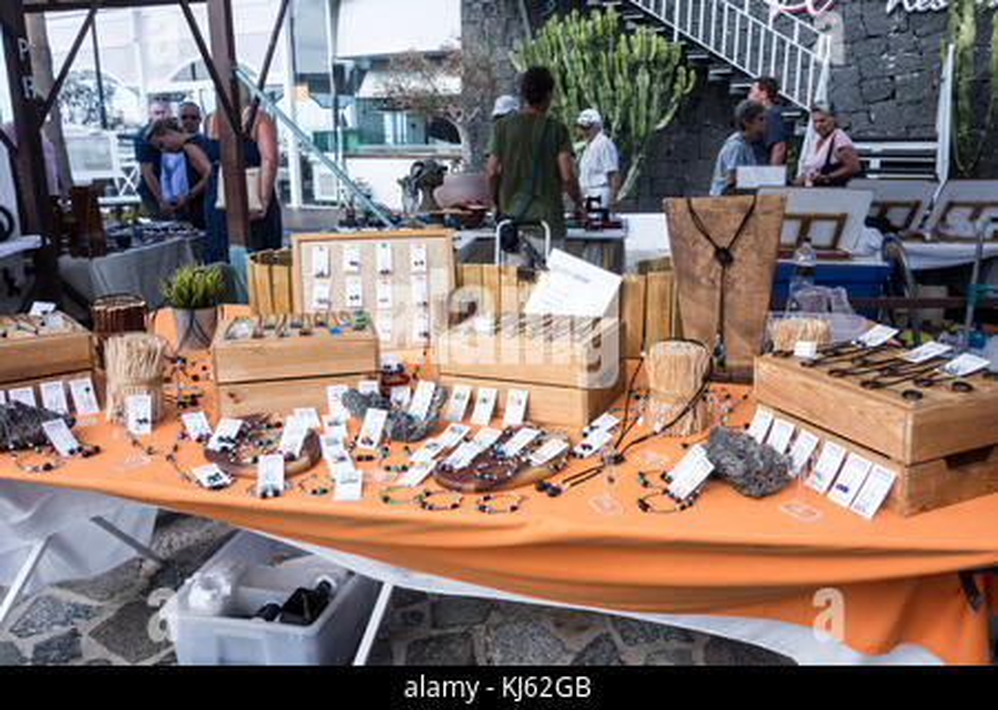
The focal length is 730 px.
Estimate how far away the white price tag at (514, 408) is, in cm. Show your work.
Endpoints: (518, 389), (512, 426)
Physical size ≈ 8.6 cm
Size in the image = √((518 - 512)² + (426 - 389)²) = 37 px
Distance from the camera = focal length × physical size / size in the image = 730 × 8.6 / 37 = 169.7 cm
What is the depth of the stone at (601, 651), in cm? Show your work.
Endpoints: (573, 661), (623, 661)
Physical size ≈ 14.3 cm
Size in the image = 623 - 573 = 50 px
Distance from the camera = focal length × physical size / size in the image = 730 × 14.3 / 50 = 208.8 cm
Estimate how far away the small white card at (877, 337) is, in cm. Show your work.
Endpoints: (860, 345), (894, 328)
Physical size ≈ 8.2 cm
Size in the image = √((894 - 860)² + (345 - 328)²) = 38 px
Distance from the camera = focal length × physical size / size in the image = 730 × 8.2 / 38 = 157.5 cm
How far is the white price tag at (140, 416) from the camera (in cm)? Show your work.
Endpoints: (138, 394), (139, 435)
Physical size ≈ 9.5 cm
Size in the image = √((139 - 138)² + (435 - 394)²) = 41 px
Distance from the camera = focal length × physical size / size in the image = 730 × 9.5 / 41 = 169.1 cm
